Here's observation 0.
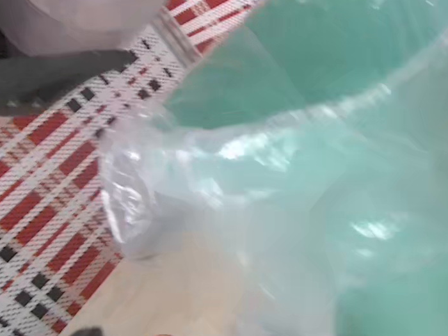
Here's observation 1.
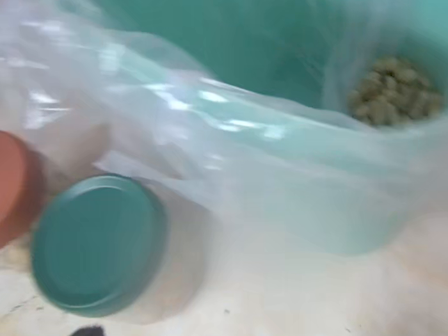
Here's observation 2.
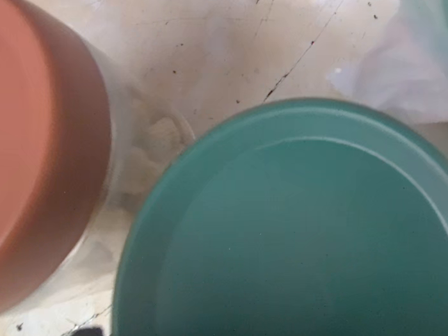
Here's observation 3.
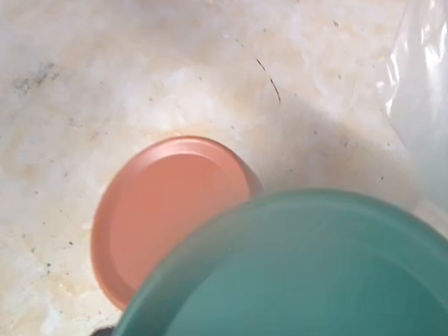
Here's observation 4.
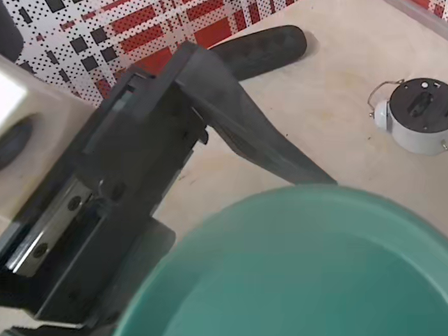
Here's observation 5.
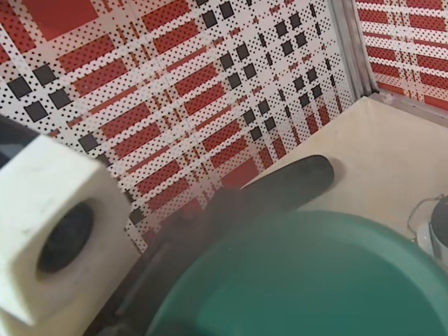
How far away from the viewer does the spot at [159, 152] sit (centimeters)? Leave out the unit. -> 71
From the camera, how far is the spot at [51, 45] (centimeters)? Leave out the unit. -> 59
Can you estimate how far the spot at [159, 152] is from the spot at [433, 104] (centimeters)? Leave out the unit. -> 47
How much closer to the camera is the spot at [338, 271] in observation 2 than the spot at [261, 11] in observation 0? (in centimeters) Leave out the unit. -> 24
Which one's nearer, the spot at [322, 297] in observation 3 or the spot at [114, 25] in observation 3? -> spot at [322, 297] in observation 3
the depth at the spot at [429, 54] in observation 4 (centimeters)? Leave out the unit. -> 59
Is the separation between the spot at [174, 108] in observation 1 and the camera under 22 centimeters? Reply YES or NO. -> YES
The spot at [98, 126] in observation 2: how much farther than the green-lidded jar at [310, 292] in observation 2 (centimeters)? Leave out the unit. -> 3
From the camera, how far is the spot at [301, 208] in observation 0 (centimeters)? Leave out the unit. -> 16
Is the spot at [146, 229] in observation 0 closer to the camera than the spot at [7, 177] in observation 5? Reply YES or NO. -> NO
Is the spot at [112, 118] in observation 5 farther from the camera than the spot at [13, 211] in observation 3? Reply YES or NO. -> YES
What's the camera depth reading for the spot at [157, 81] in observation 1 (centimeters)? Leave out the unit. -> 14
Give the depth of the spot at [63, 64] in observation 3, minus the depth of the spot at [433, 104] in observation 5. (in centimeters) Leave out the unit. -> -25
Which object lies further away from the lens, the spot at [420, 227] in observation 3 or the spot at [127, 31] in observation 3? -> spot at [127, 31] in observation 3
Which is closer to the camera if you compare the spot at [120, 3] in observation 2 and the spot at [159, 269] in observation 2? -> spot at [159, 269] in observation 2
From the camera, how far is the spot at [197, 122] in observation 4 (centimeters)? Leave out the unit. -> 20
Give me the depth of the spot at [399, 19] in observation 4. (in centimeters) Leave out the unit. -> 65
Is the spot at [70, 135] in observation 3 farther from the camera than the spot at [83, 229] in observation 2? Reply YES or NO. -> YES
